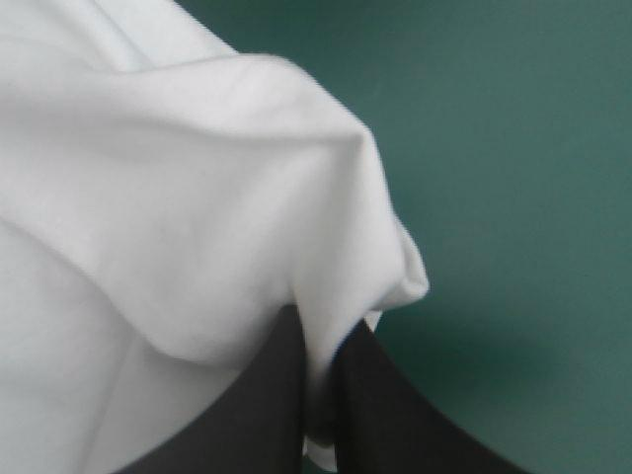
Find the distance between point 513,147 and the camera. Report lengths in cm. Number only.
12
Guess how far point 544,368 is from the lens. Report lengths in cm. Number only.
12
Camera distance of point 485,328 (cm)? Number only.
12
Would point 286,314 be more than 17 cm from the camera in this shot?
No.
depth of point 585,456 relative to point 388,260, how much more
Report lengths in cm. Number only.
2
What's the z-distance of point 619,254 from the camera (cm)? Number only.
12
